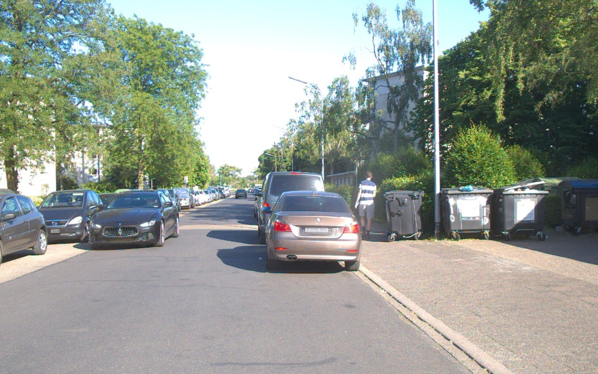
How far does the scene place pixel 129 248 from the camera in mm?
15171

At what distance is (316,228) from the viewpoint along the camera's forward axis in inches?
415

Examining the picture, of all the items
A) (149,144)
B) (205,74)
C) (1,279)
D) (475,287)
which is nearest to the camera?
(475,287)

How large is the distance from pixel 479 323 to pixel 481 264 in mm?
4456

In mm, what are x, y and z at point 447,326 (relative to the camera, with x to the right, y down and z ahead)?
(1696, 1515, 6702)

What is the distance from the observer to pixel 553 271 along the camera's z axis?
9696 mm

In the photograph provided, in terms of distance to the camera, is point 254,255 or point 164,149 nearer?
point 254,255

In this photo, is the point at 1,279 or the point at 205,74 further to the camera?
the point at 205,74

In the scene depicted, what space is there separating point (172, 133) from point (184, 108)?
14.3 ft

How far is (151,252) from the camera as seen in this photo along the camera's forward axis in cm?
1404

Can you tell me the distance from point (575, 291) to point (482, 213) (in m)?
7.38

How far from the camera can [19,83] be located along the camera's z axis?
93.1ft

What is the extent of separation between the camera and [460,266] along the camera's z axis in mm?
10872

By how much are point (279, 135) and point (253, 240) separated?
183ft

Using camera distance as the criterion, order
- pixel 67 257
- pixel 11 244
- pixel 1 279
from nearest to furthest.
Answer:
pixel 1 279 < pixel 11 244 < pixel 67 257

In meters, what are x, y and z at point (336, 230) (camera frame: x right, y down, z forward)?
(0.67, 0.74, 10.39)

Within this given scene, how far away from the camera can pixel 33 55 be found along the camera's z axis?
1163 inches

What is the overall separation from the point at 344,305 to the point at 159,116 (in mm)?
68476

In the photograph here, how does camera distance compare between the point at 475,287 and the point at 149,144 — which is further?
the point at 149,144

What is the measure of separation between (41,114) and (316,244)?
23208 millimetres

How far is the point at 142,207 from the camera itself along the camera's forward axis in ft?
51.7

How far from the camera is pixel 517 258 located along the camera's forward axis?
11472 mm

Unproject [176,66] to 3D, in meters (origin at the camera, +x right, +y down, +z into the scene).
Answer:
(-15.09, -14.16, 71.61)
